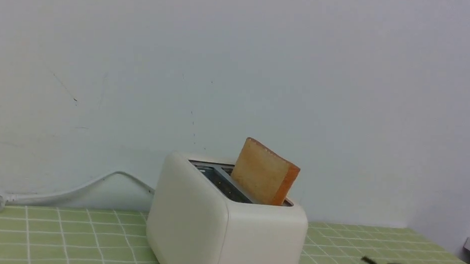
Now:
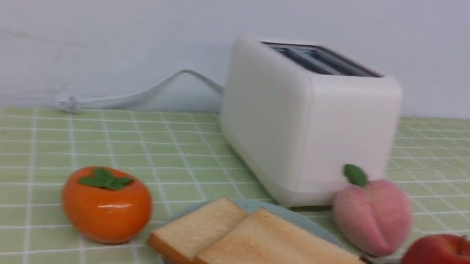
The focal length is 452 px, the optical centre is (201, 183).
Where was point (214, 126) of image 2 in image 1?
[139, 228]
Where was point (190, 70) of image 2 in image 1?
[123, 172]
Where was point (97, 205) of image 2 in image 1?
out of view
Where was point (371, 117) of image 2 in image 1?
[275, 243]
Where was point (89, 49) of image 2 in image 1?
[20, 150]
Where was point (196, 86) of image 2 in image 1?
[124, 189]
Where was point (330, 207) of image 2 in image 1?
out of view
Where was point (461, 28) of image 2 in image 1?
[364, 150]
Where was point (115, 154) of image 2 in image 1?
[34, 258]
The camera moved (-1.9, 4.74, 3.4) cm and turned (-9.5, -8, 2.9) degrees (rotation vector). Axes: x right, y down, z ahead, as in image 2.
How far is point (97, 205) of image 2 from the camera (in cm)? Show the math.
Same point in image 1: out of view, so can't triangulate
Depth by eye: about 40.7 cm
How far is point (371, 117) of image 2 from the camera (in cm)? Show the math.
Same point in image 1: (275, 243)
Lens distortion: small
With the camera's turn undone = (275, 243) rotated by (9.5, 8, -2.9) degrees = (342, 163)
Shift in y = 163 - 117 = 46 px
Pixels from centre = 163 - 183 = -20 px
Depth = (focal length * move down - pixels from centre * move ahead) / shift = (452 * 4.74 - (-20) * 3.4) / 46 = (2142.48 - (-68)) / 46 = 2210.48 / 46 = 48.1 cm
